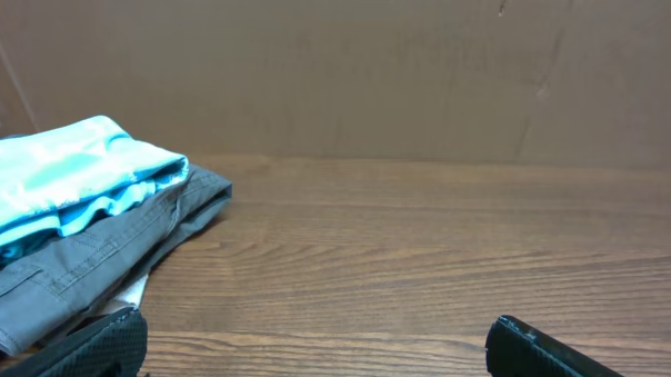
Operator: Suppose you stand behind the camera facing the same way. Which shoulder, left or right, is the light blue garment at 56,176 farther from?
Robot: right
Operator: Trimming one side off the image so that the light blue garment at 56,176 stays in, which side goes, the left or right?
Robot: right
